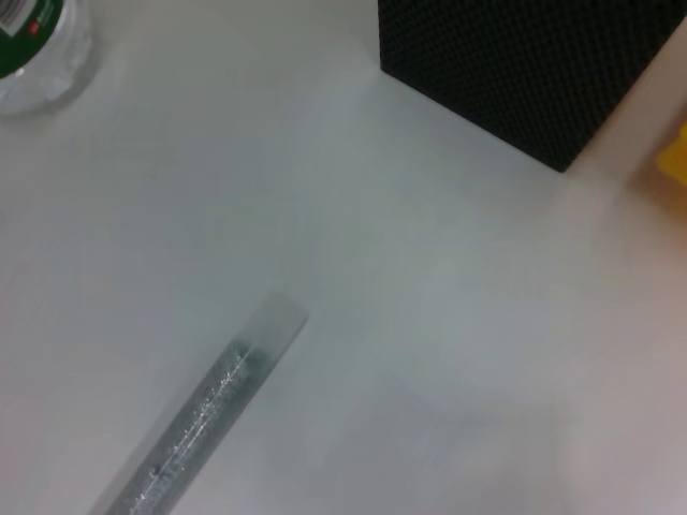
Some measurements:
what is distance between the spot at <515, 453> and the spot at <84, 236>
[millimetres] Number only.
156
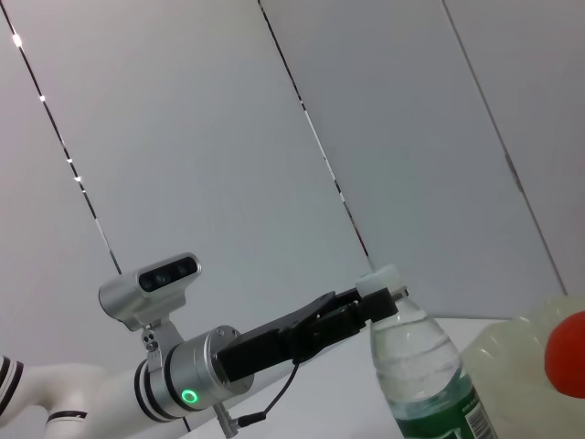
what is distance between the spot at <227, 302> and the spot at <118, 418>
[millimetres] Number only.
439
